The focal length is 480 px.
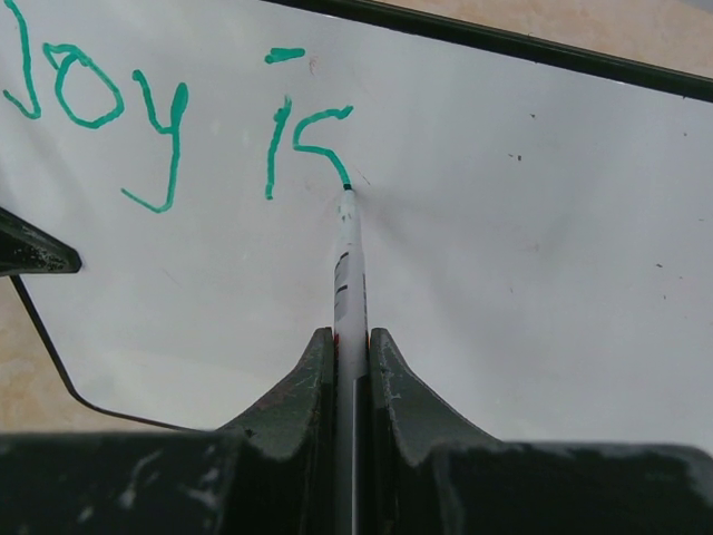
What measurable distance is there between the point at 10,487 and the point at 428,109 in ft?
0.498

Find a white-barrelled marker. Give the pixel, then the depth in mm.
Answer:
(349, 251), 160 mm

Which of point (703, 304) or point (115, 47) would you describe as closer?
point (115, 47)

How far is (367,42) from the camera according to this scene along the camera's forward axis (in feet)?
0.490

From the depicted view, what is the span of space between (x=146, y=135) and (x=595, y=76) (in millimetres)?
158

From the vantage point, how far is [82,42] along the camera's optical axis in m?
0.164

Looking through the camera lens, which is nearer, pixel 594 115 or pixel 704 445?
pixel 594 115

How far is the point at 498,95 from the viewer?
153mm

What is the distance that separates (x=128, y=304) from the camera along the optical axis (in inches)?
10.03

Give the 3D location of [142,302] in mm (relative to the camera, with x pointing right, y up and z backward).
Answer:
(-111, -18, -251)

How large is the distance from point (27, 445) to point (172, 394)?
0.997 feet

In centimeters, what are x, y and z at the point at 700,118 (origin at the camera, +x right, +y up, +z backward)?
(10.8, 4.7, -14.7)

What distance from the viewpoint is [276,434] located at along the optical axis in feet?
0.223

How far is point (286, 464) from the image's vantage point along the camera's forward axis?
4.2cm

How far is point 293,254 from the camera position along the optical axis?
8.27 inches

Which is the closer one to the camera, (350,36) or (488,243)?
(350,36)

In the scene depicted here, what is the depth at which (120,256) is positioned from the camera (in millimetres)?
230
